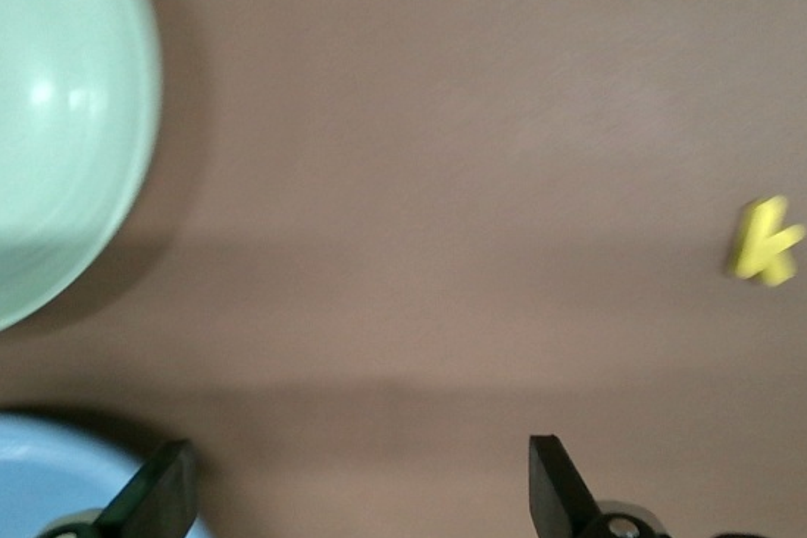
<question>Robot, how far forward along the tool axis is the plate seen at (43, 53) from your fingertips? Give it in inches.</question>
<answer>3.0 inches</answer>
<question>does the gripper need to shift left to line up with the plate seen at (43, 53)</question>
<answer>Yep</answer>
